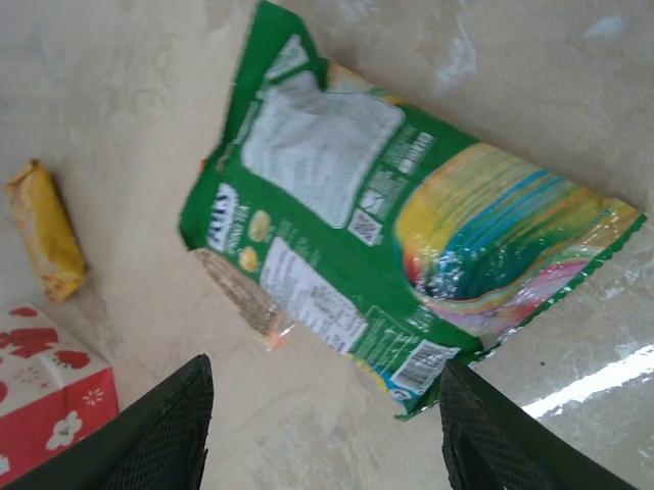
[request] Camera distance of the yellow packet seen at (46, 245)?
[reply] Roughly 38.3 cm
[request] Quick one: depth of the point at (458, 100)?
[reply] Roughly 15.6 cm
[request] Report the depth difference of the point at (92, 335) with respect to the point at (243, 183).
[reply] Roughly 26.2 cm
[request] Please report the distance between the lens and the point at (322, 307).
[reply] Roughly 19.5 cm
[request] How much is the distance from the point at (487, 39) to the yellow packet seen at (46, 245)?
[reply] Roughly 41.2 cm
[request] What depth would a depth sensor at the camera report for the point at (487, 39)?
[reply] Roughly 14.4 cm
